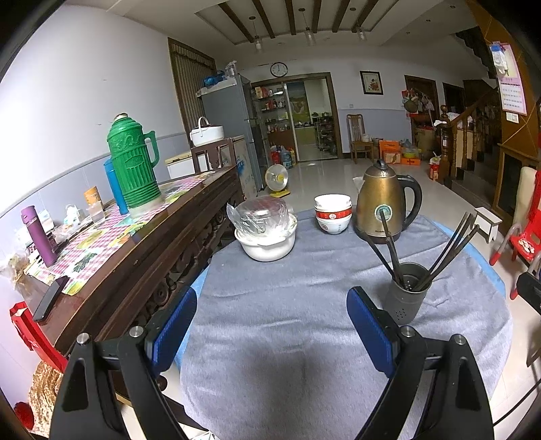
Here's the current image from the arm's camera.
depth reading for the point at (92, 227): 62.2 cm
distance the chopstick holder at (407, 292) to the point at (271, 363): 27.3 cm
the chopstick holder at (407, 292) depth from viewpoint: 28.5 cm
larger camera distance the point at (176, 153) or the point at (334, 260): the point at (176, 153)
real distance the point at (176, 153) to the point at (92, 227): 174.9 cm
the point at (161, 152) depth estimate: 182.0 cm
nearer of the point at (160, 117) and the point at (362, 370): the point at (362, 370)
